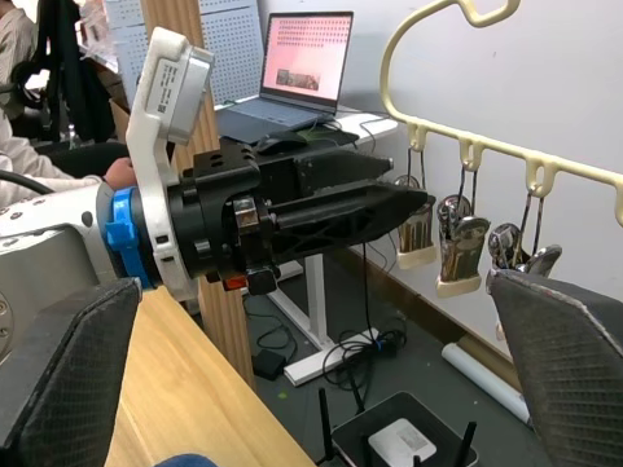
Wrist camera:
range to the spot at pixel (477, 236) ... 0.230 meters
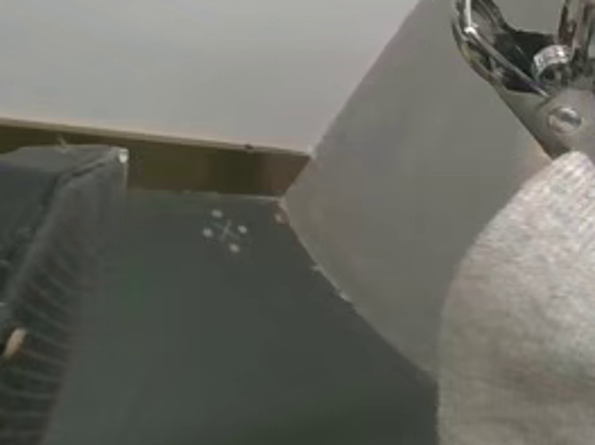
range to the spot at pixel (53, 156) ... 0.088 meters
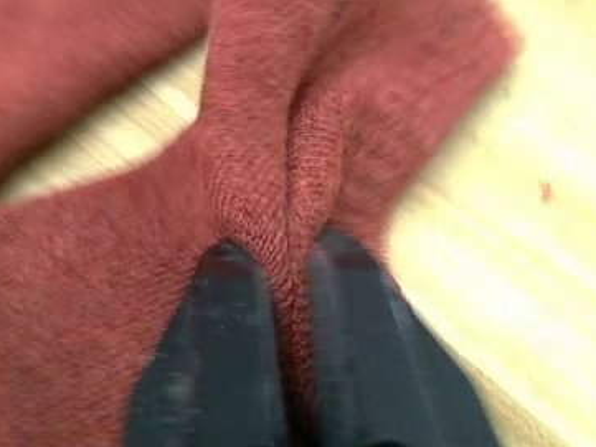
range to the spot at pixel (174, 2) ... 0.126 meters
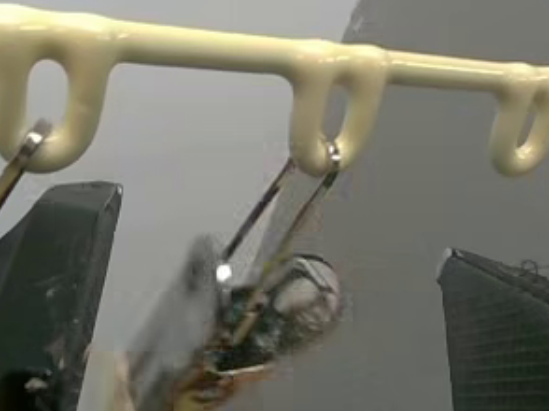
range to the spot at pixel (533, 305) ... 0.085 meters
